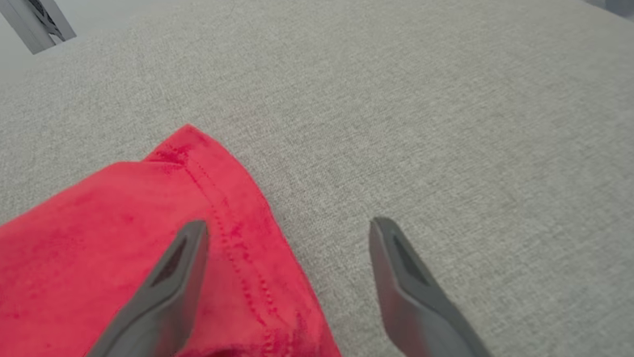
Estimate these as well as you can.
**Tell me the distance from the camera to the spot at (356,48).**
21.4 centimeters

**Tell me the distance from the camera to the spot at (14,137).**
20.5 centimeters

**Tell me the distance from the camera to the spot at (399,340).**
8.3 centimeters

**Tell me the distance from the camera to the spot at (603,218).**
13.2 centimeters

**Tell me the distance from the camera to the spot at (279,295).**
11.1 centimeters

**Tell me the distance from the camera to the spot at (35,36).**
54.8 centimeters

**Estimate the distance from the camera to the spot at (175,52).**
24.4 centimeters

